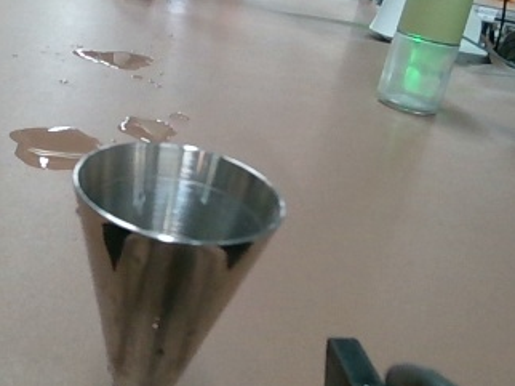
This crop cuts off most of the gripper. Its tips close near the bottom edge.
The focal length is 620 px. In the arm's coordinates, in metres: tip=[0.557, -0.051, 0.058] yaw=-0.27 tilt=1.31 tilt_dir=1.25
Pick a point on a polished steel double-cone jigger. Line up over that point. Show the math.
Polished steel double-cone jigger: pixel (167, 305)
Spot straight below the gripper: (143, 368)
Error right in the picture ~ 0.001 m
Error up in the picture ~ -0.024 m (as if seen from straight overhead; perspective puts the point's pixel above the landing spot)
Picture right, in the arm's axes = (cos(yaw), sin(yaw)) = (cos(-0.27), sin(-0.27)) = (0.964, -0.267)
Picture up, in the arm's axes = (-sin(yaw), cos(yaw)) = (0.267, 0.964)
Move = error right * picture right + error up * picture up = 0.001 * (0.964, -0.267) + (-0.024) * (0.267, 0.964) = (-0.005, -0.023) m
Target = tip + move = (0.557, -0.051) + (-0.005, -0.023) = (0.552, -0.074) m
Distance to move = sqrt((-0.005)**2 + (-0.023)**2) = 0.024 m
Already lined up (within 0.02 m)? 0.024 >= 0.02, so no
